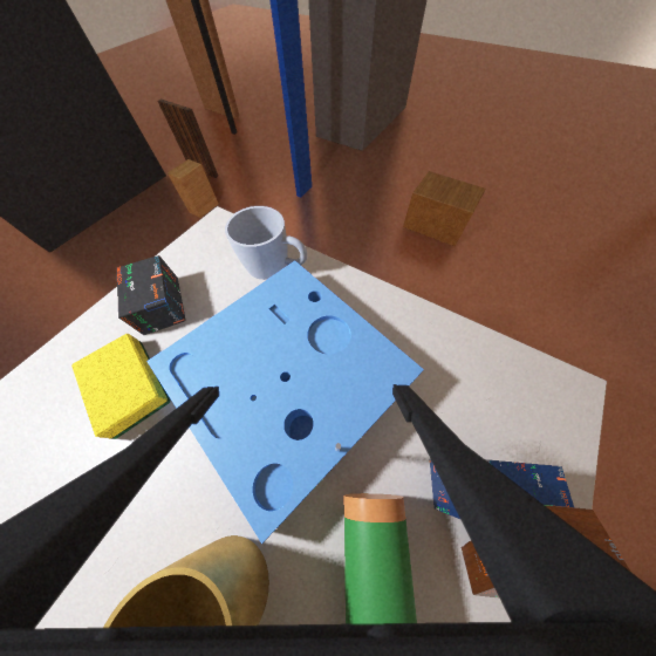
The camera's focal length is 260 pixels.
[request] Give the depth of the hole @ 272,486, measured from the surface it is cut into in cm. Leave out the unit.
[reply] 0.9
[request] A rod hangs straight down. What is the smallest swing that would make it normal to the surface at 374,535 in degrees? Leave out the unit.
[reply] 10
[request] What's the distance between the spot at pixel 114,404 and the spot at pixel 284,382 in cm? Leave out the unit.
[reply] 18.2
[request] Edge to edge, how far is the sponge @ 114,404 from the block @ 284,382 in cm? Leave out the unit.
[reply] 1.0
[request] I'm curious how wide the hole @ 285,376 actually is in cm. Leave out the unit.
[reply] 1.1
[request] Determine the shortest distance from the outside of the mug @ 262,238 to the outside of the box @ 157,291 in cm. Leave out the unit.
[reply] 9.3
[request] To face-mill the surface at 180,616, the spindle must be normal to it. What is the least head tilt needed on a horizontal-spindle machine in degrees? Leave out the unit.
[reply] 3
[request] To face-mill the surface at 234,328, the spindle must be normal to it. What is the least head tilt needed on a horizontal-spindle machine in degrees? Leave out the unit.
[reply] 90
